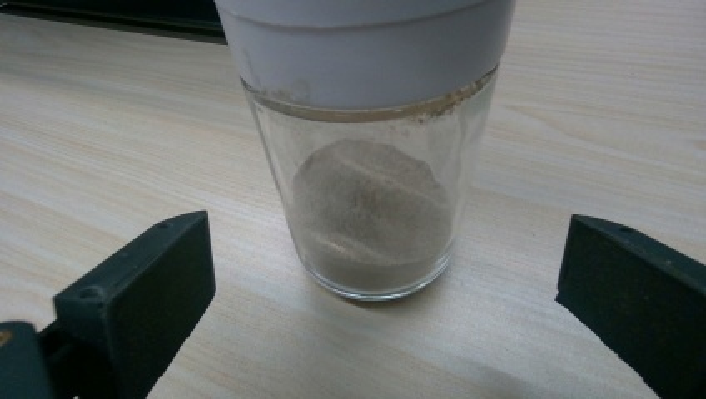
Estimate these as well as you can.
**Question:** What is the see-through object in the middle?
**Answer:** A jar with powder in it

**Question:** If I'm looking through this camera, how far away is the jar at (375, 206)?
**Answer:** 4.3 inches

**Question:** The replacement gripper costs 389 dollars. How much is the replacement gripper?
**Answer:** 389 dollars

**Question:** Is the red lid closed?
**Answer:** The lid looks closed, but it is whitish grey, not red.

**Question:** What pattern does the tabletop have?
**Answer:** Pale wood grain

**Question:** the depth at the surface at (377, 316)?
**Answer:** 5.9 inches

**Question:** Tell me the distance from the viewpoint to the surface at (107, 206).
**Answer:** 7.9 inches

